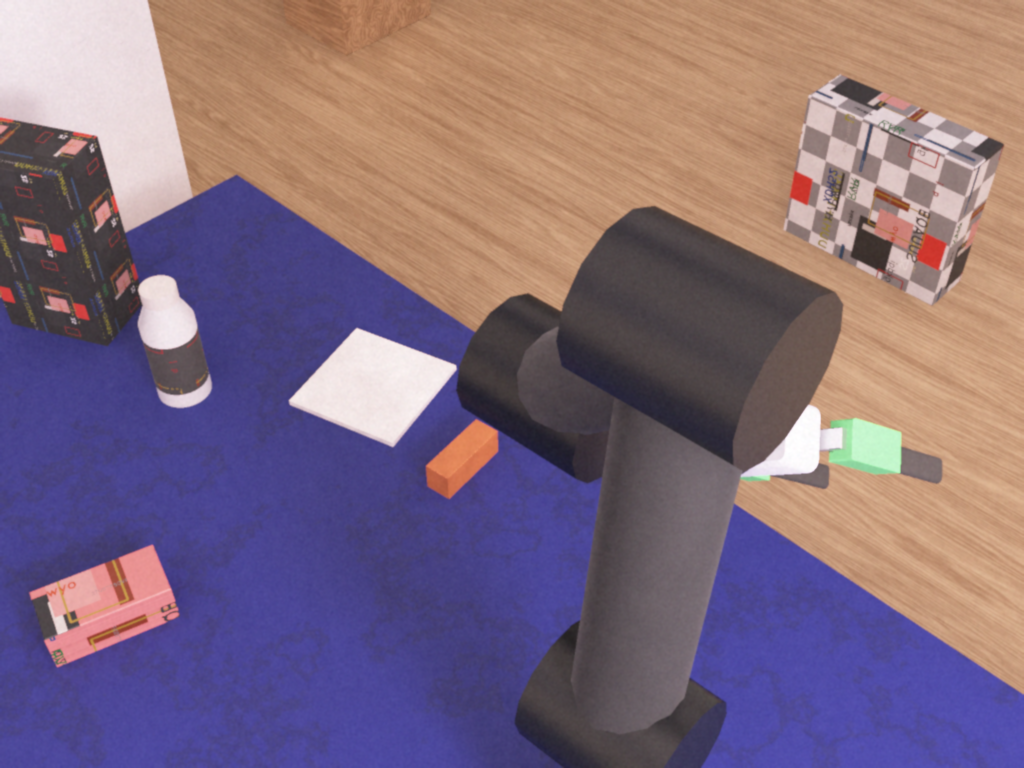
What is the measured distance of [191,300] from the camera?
3.825 ft

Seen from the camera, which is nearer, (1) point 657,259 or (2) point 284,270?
(1) point 657,259

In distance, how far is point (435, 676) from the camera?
87.3 cm

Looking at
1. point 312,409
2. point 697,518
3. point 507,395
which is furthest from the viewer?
point 312,409

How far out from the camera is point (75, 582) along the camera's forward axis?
890 millimetres

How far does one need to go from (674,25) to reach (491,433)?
2226 millimetres

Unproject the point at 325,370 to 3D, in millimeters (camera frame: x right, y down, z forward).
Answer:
(-166, -12, 1090)

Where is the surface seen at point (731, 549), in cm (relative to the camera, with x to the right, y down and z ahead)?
(17.1, 12.9, 95.2)

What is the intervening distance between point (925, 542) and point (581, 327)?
1547 mm

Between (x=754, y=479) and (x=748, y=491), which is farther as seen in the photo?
(x=748, y=491)

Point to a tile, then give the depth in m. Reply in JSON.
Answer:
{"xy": [373, 386], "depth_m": 1.075}

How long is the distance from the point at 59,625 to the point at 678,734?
1.590ft

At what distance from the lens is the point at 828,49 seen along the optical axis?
290.5cm

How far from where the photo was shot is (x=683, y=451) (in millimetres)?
475

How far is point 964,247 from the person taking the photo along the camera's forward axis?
2.209 meters

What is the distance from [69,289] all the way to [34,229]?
6.5 centimetres

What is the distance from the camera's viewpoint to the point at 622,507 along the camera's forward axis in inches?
20.04

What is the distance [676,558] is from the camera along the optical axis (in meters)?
0.515
